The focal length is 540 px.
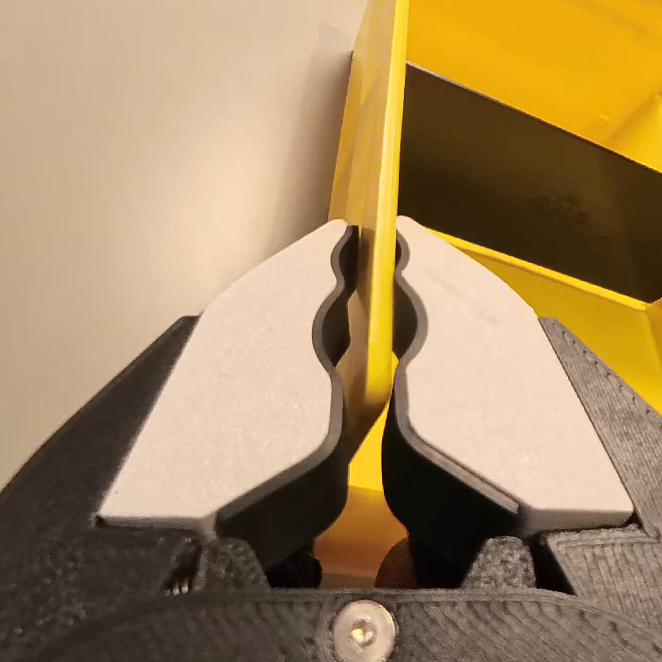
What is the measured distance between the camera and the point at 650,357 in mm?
264

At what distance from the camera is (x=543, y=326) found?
9.1 centimetres

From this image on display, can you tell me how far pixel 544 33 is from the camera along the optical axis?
0.282m

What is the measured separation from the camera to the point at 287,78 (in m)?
0.274

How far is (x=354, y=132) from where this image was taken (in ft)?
0.662

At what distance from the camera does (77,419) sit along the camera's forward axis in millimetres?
82

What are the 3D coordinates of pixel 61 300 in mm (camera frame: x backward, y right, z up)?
(-185, -87, 13)

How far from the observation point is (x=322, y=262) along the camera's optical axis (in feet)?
0.359

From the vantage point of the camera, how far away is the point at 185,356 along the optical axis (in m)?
0.091

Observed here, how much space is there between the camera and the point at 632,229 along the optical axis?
233 mm

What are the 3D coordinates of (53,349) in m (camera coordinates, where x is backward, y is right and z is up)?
(-0.178, -0.085, -0.003)

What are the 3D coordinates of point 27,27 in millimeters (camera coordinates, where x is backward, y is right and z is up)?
(-229, -130, 134)
